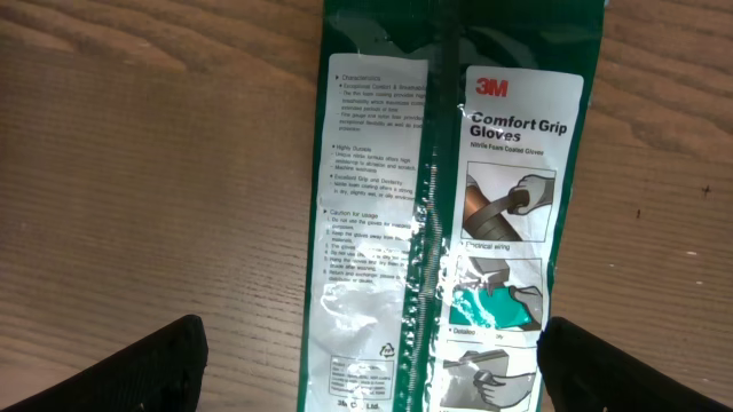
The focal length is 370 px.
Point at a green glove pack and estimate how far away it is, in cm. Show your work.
Location: (456, 78)
Edge pixels: (313, 197), (564, 213)
Apparent size = sqrt((564 - 313)^2 + (213 - 197)^2) = 252 px
Real size: about 13.3 cm
Depth = focal length * real size / apparent size = 370 * 13.3 / 252 = 19.5 cm
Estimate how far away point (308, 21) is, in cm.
19.3
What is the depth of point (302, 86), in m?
0.196
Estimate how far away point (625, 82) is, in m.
0.194
